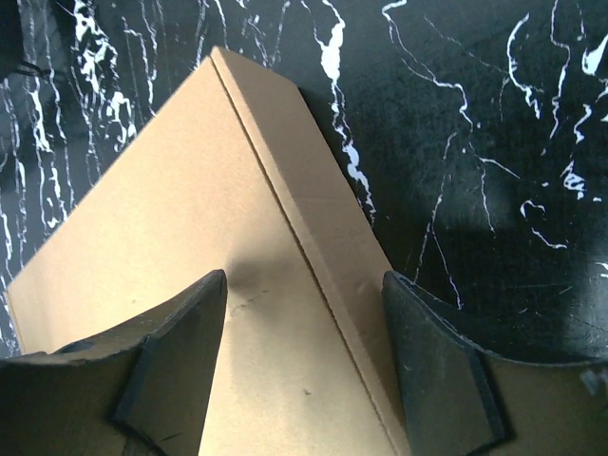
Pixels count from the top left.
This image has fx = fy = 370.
Depth ordering question: the spot at (256,60) in front of the spot at (160,162) relative to the camera?
Answer: No.
I'm trying to tell which is farther from the camera, the spot at (449,28) or the spot at (108,227).
Answer: The spot at (108,227).
The spot at (126,166) is how far from the camera (mm)?
Answer: Approximately 184 mm.
Measure the straight-line distance from the spot at (256,60) to the spot at (449,28). Measure in mm.
Answer: Approximately 107 mm.
